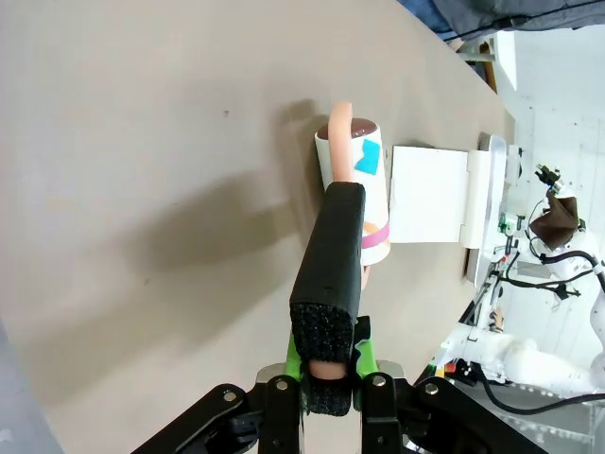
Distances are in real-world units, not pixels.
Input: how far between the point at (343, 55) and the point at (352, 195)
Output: Approximately 154 mm
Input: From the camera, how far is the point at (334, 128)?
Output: Approximately 187 mm
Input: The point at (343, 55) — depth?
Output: Approximately 246 mm
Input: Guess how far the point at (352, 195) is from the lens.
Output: Approximately 154 mm
